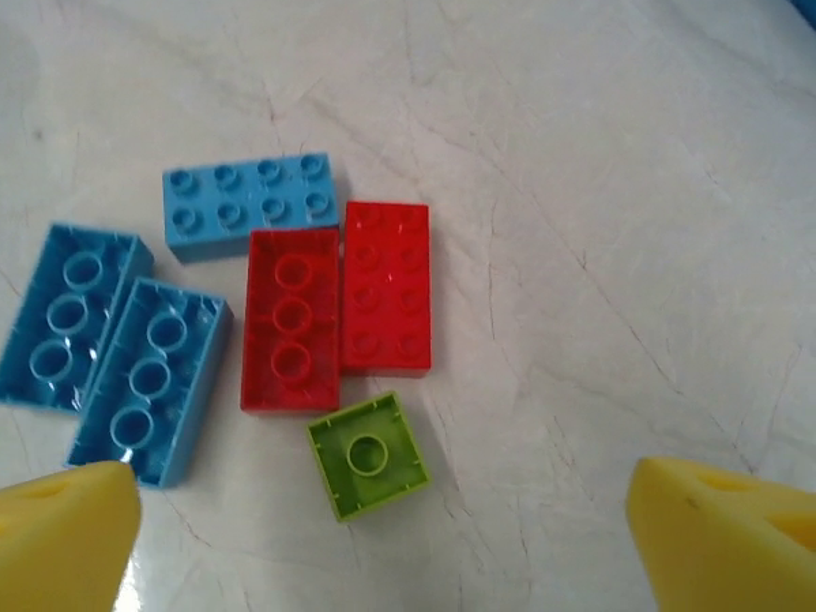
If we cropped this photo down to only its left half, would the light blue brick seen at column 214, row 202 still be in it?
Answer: yes
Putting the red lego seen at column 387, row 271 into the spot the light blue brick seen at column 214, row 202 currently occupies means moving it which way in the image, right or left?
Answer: left
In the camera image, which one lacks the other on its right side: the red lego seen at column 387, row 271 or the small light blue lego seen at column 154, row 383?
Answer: the red lego
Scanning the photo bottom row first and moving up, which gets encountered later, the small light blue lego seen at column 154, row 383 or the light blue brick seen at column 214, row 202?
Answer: the light blue brick
